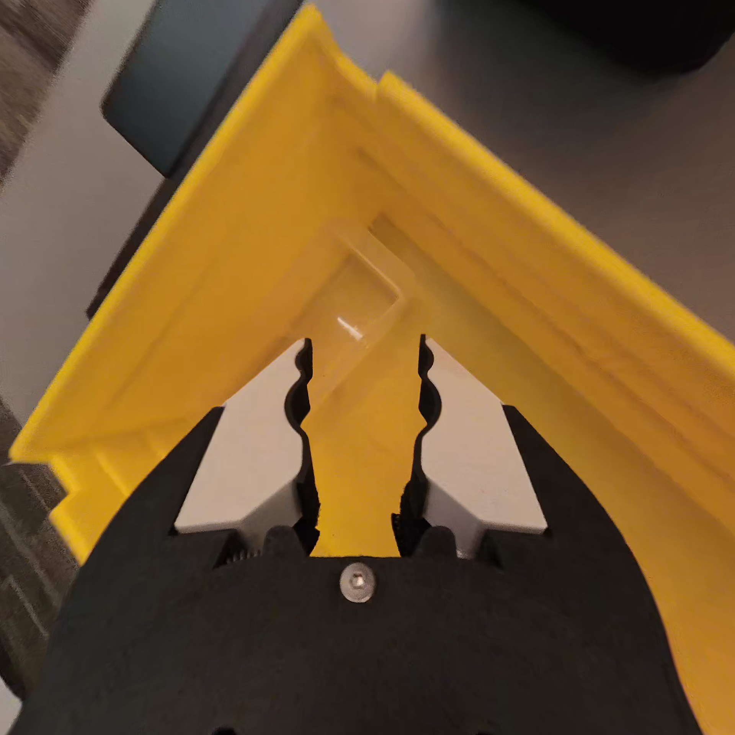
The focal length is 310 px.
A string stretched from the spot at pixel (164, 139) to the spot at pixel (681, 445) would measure 36.2 centimetres.
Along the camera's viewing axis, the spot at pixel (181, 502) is 6.6 centimetres out.
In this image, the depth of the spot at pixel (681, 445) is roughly 11.6 centimetres.
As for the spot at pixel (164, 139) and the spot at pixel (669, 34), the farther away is the spot at pixel (164, 139).
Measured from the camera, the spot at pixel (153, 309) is 13.0 centimetres away.
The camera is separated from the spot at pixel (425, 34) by 18.2 centimetres.
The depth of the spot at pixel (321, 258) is 18.3 centimetres.
